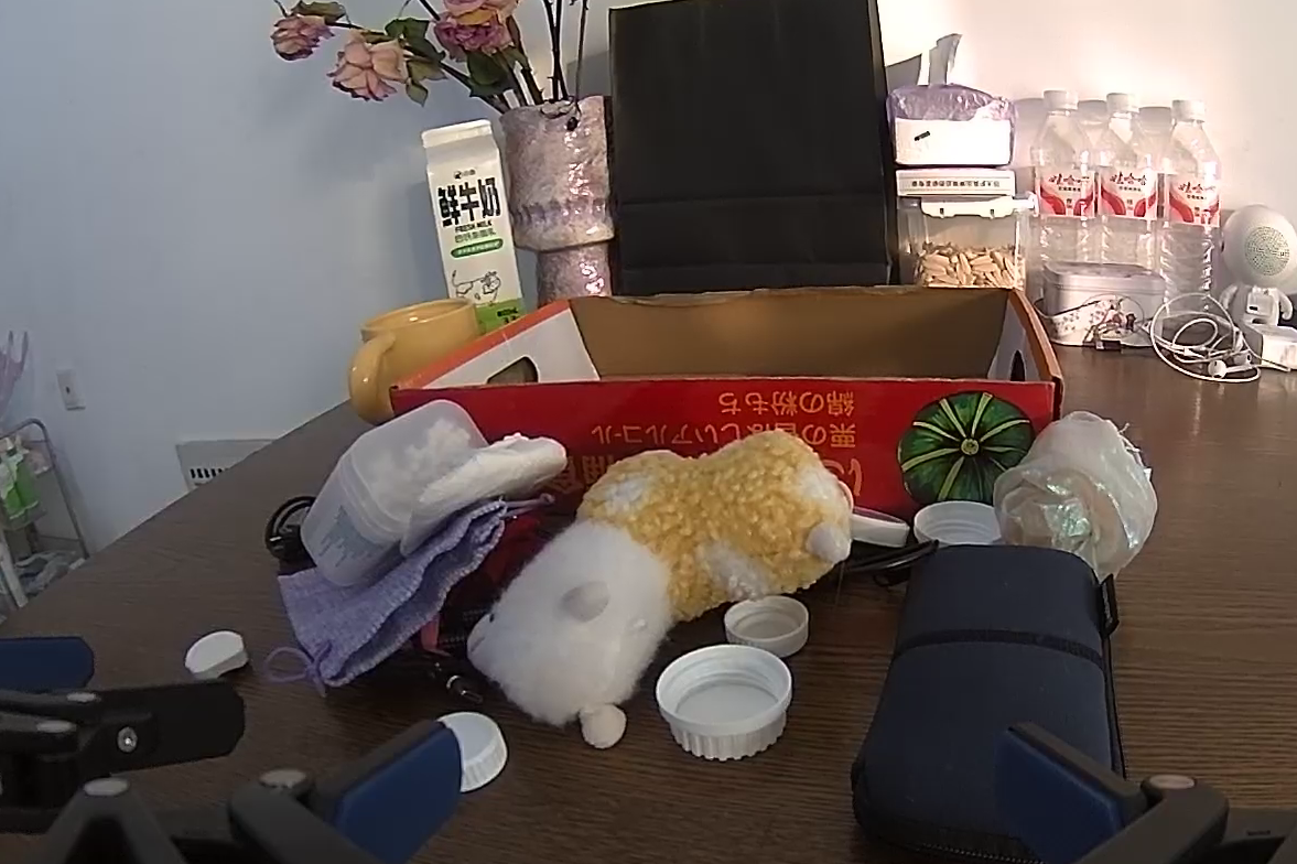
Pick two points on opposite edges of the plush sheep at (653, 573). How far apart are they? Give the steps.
Physical size ≈ 12.9 cm
Edge pixels: (505, 693), (810, 446)
Size in pixels = sqrt((810 - 505)^2 + (693 - 446)^2) = 392 px
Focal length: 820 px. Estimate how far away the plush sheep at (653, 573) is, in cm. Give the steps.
Depth = focal length * physical size / size in pixels = 820 * 12.9 / 392 = 27.0 cm
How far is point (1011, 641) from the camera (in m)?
0.231
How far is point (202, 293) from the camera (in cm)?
106.4
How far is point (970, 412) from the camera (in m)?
0.331
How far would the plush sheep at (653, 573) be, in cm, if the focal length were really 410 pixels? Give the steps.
Depth = focal length * physical size / size in pixels = 410 * 12.9 / 392 = 13.5 cm
